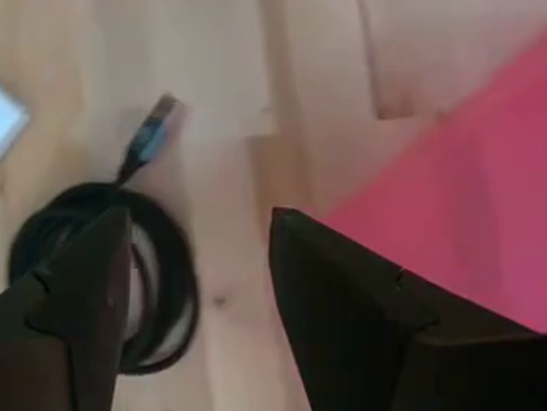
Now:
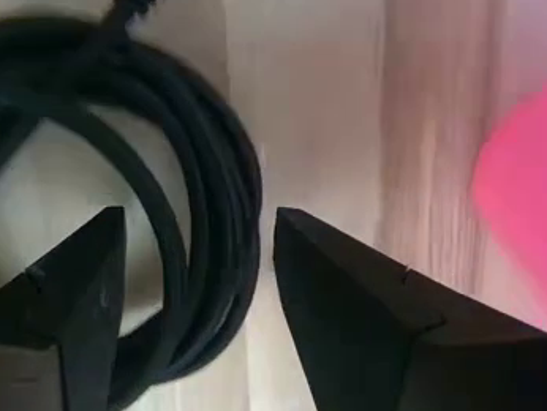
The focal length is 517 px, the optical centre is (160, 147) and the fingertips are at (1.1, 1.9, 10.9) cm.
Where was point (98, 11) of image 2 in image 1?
[112, 180]
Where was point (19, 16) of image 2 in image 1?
[88, 183]
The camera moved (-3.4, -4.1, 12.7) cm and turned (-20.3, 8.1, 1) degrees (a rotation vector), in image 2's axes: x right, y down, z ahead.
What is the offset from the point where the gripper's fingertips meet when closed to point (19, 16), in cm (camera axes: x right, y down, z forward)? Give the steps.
Same point in image 1: (88, 183)
Lens distortion: too large to triangulate
Depth by eye ~ 10.0 cm
Right of the camera = (x - centre x) * depth / focal length = (19 - 160) * 10.0 / 517 = -2.7 cm
Down from the camera = (y - centre y) * depth / focal length = (16 - 147) * 10.0 / 517 = -2.5 cm
From the fingertips = (right, down, depth) - fingertips = (-2.7, -2.5, 10.0) - (1.1, 1.9, 10.9) = (-3.8, -4.4, -0.9) cm
Between the fingers? no
